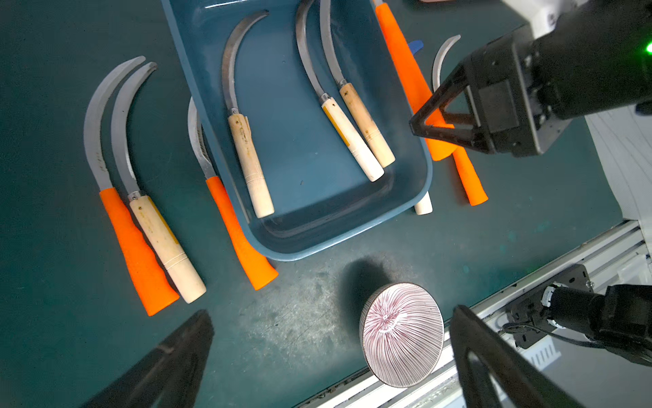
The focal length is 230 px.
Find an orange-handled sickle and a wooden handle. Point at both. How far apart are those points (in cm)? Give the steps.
Orange-handled sickle: at (261, 272), depth: about 28.4 cm
Wooden handle: at (238, 122), depth: about 29.3 cm
Gap across the image: about 18.0 cm
Depth gap = 29.3 - 28.4 = 0.9 cm
Distance = sqrt(gap across the image^2 + depth gap^2) = sqrt(18.0^2 + 0.9^2) = 18.0 cm
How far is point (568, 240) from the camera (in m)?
0.443
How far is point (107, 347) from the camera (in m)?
0.254
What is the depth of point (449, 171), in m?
0.391
